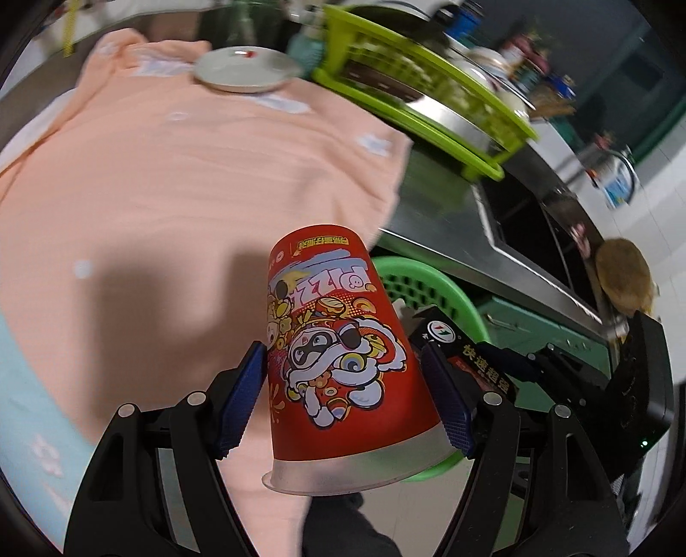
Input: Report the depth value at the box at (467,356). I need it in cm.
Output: 17.7
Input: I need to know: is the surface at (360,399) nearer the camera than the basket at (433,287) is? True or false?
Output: True.
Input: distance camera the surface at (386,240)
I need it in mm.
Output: 316
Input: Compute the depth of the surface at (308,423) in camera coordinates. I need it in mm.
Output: 86
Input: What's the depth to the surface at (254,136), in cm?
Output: 27.0
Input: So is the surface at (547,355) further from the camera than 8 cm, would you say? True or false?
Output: True.
